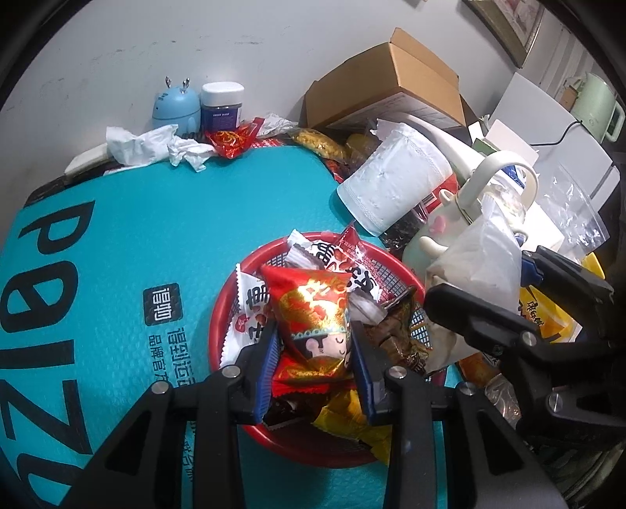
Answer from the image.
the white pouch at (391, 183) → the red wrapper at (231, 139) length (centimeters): 23.7
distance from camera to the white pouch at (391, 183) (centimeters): 24.9
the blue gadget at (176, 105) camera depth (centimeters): 25.8
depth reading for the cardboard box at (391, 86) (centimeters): 24.6
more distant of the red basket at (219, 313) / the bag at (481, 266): red basket
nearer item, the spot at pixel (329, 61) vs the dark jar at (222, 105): dark jar at (222, 105)
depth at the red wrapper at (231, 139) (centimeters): 30.9
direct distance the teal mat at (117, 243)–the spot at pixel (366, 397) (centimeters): 27.9
